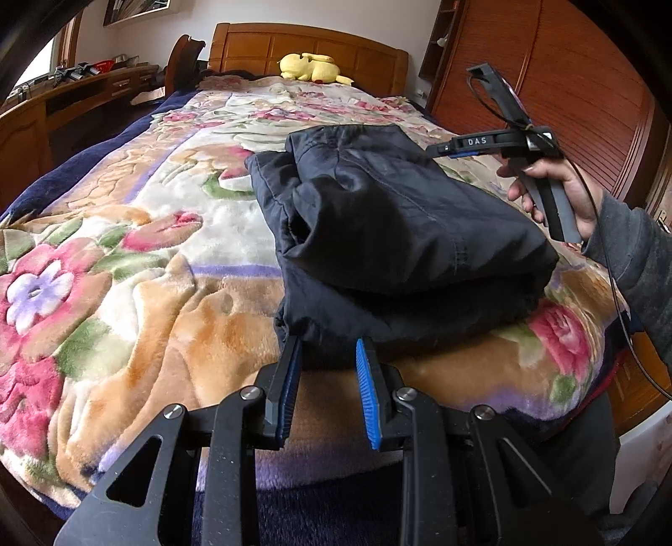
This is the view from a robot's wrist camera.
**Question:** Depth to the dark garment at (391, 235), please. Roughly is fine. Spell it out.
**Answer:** twelve centimetres

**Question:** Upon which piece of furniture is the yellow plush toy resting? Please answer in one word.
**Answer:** Bed

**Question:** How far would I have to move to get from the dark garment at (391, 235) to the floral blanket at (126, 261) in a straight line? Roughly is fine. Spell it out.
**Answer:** twenty centimetres

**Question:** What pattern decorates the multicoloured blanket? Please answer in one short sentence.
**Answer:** The blanket is decorated with large flowers and leaves.

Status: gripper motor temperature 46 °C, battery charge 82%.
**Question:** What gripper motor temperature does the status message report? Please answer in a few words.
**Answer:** 46 °C

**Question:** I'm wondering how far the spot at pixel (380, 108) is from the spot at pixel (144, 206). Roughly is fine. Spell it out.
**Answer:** one hundred twenty-two centimetres

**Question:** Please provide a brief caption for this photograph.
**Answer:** Gripper facing folded dark fabric in a bedroom

